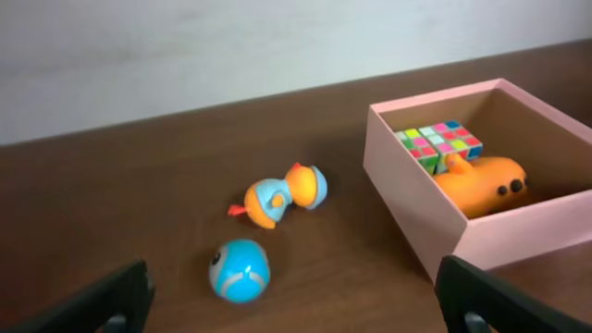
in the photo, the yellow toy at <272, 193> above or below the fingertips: above
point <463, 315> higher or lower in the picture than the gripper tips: lower
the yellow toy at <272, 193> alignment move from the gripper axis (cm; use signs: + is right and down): (-3, 11)
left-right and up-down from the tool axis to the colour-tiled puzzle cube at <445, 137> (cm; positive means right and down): (19, 6)
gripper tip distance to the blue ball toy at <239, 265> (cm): 19
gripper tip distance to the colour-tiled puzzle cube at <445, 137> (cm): 35
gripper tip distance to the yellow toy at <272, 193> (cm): 25
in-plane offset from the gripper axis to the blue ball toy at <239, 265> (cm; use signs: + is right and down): (-5, 13)
